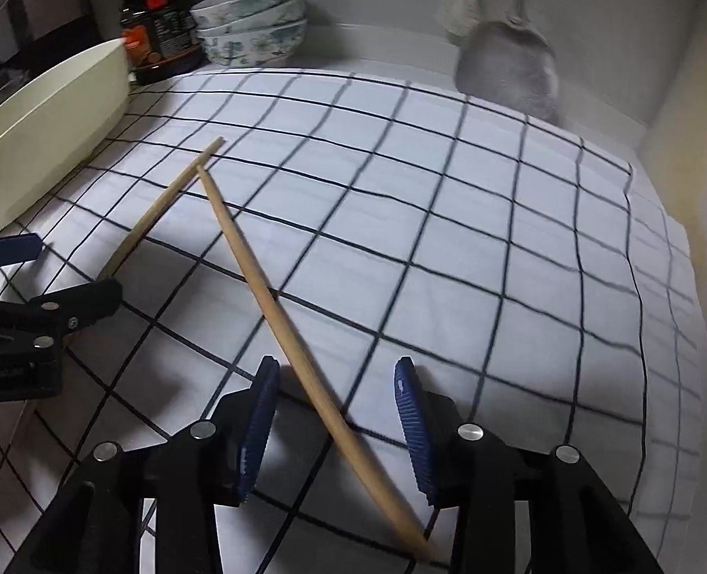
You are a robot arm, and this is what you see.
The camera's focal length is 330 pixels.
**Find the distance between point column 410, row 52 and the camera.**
approximately 11.7 inches

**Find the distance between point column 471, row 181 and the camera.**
approximately 7.6 inches

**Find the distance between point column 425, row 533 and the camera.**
approximately 3.6 inches

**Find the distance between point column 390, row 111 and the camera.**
approximately 8.6 inches

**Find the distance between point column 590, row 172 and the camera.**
approximately 7.4 inches

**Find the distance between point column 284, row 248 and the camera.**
approximately 6.2 inches

